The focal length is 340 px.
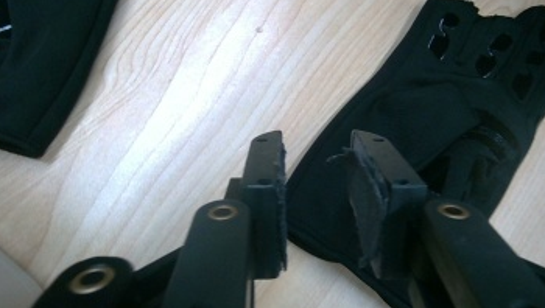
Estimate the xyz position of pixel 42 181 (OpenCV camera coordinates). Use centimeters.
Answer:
(-11.8, 1.4, 18.0)

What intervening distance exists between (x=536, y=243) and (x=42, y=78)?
28.0 centimetres

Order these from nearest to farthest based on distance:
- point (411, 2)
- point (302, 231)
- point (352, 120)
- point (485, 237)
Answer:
point (485, 237), point (302, 231), point (352, 120), point (411, 2)

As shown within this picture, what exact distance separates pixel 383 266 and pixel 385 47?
0.549 ft

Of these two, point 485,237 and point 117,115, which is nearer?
point 485,237

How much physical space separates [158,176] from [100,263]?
0.401 ft

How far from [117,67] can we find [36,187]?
0.08 m

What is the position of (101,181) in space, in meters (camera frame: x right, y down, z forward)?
(-0.088, 0.014, 0.181)

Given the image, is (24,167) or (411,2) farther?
(411,2)

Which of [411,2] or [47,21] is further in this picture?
[411,2]

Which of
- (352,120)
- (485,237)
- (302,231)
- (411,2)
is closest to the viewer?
(485,237)

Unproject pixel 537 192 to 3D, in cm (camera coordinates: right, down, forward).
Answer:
(15.7, 2.2, 18.7)

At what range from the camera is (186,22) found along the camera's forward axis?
0.700ft

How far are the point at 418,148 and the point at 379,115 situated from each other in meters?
0.03

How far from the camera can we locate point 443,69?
0.637 feet

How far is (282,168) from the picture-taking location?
9.6cm

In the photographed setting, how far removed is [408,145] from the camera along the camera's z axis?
178 millimetres

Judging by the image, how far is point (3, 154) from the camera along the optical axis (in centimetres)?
18.4

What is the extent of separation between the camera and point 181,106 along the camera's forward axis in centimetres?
19.6

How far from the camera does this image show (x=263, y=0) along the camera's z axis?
0.725 ft

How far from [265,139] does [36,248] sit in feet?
0.44

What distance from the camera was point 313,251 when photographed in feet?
0.54

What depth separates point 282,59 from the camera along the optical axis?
0.21 meters
